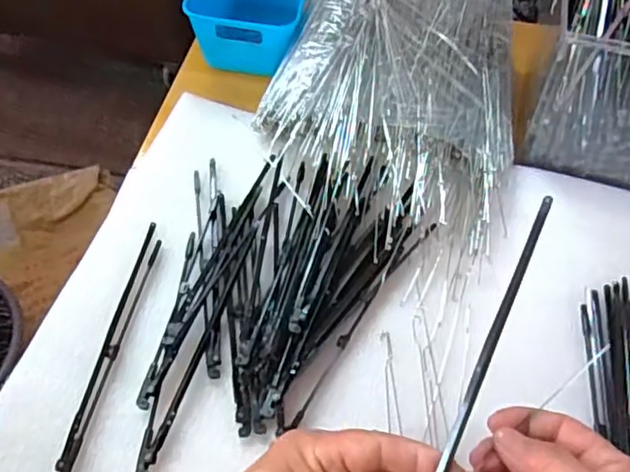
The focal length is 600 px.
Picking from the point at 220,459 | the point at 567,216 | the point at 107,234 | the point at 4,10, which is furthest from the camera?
the point at 4,10

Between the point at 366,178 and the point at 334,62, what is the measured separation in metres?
0.111

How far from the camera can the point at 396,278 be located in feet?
1.442

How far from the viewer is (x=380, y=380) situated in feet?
1.288

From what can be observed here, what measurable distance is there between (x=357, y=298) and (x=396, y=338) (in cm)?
3.8

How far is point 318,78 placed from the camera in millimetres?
492

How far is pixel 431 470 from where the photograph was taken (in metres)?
0.295

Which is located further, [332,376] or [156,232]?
[156,232]

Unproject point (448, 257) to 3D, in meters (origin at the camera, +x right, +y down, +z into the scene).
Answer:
(0.098, 0.016, 0.450)

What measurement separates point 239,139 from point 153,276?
0.486 feet

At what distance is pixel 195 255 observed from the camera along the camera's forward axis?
435 mm

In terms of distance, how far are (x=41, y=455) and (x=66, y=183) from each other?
0.803m

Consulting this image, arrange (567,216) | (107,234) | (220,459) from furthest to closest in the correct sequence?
(567,216)
(107,234)
(220,459)

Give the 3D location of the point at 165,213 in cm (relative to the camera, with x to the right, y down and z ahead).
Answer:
(-11.5, -1.8, 45.7)

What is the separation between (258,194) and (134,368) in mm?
165

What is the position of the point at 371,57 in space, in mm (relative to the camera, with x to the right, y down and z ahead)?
(47, -148, 500)

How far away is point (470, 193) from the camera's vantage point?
472 mm

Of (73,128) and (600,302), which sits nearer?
(600,302)

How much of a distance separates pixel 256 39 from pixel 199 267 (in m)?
0.226

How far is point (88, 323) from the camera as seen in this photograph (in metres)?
0.392

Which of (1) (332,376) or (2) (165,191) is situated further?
(2) (165,191)

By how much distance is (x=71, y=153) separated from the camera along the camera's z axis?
123.3cm

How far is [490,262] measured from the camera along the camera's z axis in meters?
0.454
